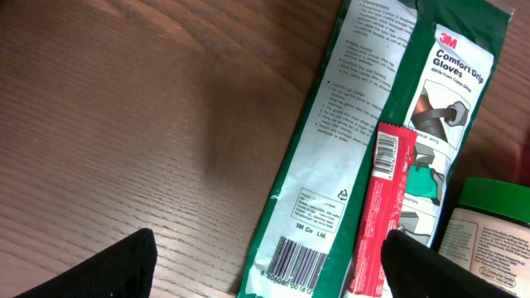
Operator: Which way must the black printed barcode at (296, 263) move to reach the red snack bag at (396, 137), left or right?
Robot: right
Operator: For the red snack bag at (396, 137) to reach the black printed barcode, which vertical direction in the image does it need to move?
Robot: down
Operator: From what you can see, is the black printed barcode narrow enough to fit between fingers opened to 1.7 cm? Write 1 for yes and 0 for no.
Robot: 0
